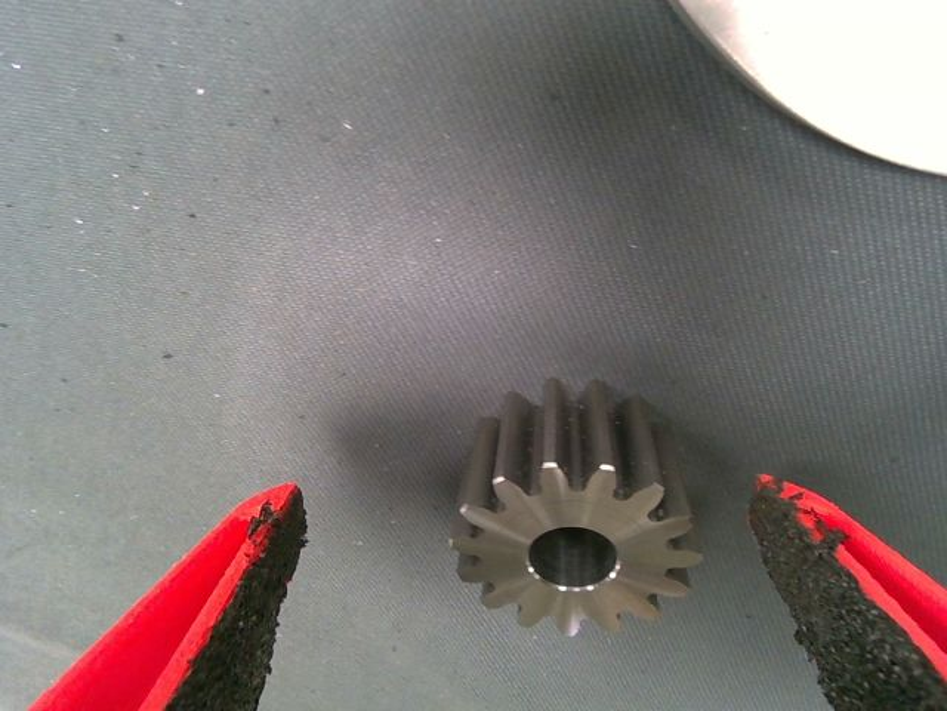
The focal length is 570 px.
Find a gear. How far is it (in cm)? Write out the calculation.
Pixel: (583, 556)
Edges: (452, 540), (679, 480)
Span in pixels = √((679 − 452)² + (540 − 480)²) = 235 px
Real span ≈ 3.9 cm
Distance = focal length × real span / span in pixels = 570 × 3.9 / 235 = 9.5 cm
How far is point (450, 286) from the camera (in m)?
0.099
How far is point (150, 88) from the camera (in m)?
0.088
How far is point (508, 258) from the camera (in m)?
0.095
